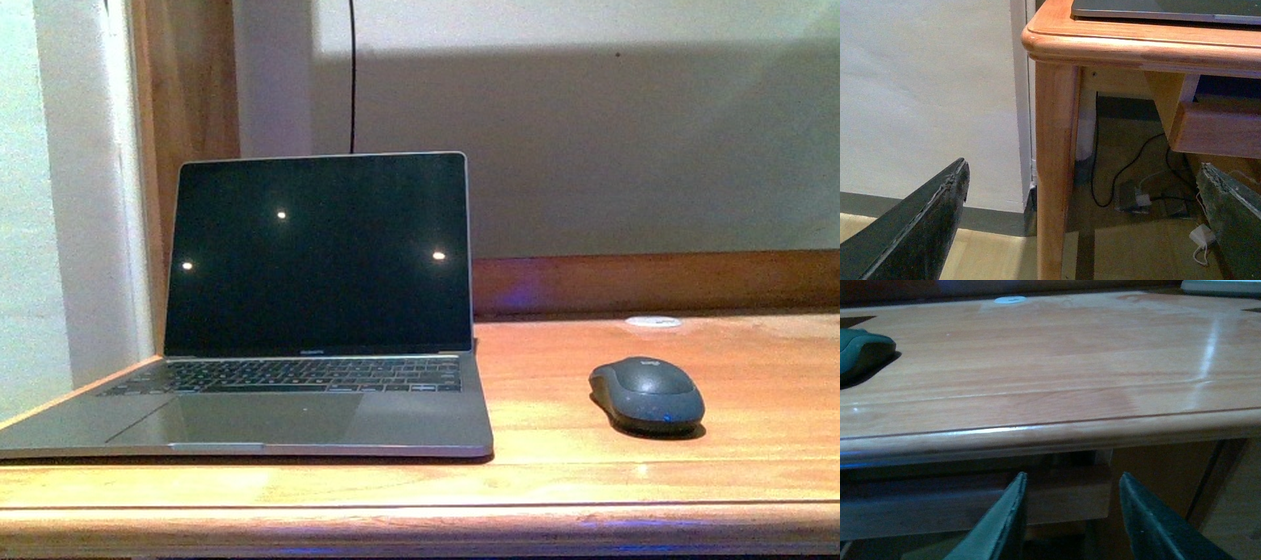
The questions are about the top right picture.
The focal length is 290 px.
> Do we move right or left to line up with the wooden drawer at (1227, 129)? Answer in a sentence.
For the wooden drawer at (1227, 129), it's right.
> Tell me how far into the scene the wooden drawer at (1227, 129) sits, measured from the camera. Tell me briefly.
Approximately 26.6 centimetres.
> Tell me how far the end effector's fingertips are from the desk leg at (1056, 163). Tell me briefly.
Around 24.5 centimetres to the desk leg at (1056, 163).
